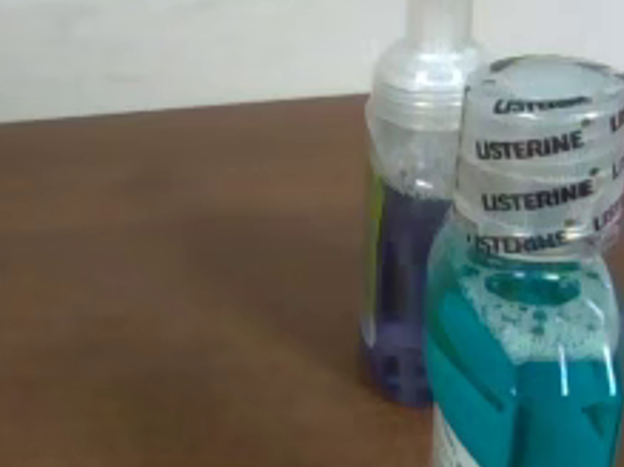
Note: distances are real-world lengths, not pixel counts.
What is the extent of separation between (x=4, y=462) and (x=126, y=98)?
33.2cm

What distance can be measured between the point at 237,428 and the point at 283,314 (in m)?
0.075

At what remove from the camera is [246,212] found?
497 mm

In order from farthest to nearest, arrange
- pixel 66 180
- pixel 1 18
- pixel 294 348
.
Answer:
pixel 1 18, pixel 66 180, pixel 294 348

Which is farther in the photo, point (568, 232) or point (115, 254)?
point (115, 254)

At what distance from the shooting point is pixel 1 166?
55.1 cm

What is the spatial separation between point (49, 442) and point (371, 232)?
5.78 inches

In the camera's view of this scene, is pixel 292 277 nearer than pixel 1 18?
Yes

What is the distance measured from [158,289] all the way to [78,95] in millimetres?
227

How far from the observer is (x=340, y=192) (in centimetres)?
51.4

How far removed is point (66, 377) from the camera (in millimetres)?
378

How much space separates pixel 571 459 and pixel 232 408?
18.8 cm

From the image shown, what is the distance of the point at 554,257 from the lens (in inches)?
7.66

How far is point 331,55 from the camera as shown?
61.9cm

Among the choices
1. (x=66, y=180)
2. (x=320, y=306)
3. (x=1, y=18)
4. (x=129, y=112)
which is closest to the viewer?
(x=320, y=306)

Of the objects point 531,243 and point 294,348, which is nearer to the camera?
point 531,243

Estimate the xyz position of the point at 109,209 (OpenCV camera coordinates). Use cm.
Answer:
(-11.2, -1.3, 50.2)

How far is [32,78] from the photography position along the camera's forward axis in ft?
1.961

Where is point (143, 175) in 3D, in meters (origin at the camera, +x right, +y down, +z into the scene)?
(-0.099, -0.034, 0.536)

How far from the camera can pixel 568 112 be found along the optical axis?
180 mm

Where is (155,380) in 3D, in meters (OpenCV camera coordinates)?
(-0.065, 0.061, 0.379)

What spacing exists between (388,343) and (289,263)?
10.2cm

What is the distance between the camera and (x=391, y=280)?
0.353 m
